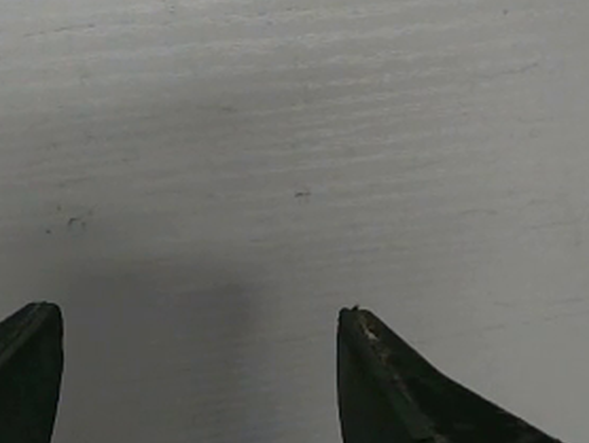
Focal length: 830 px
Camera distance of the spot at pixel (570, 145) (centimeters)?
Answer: 20.6 cm
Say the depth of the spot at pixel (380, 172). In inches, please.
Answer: 7.9 in
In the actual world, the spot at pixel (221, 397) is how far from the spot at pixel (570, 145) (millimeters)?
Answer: 107 mm
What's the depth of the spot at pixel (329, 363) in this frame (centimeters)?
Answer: 21.6 cm
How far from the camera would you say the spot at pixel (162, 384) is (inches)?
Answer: 8.4 in
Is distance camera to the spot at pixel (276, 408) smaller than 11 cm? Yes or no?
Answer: no
